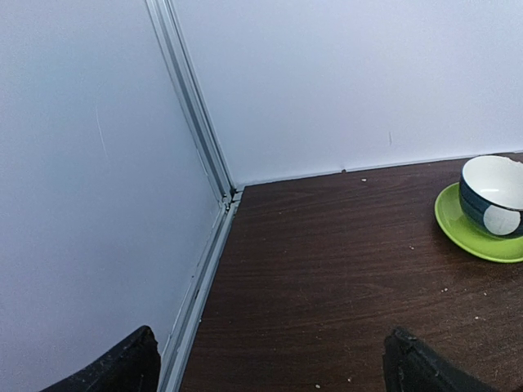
To line the gripper up with the green saucer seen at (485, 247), it needs to move 234 mm to the right.
Along the gripper's pointing direction, the green saucer lies ahead of the fingertips by 132 mm.
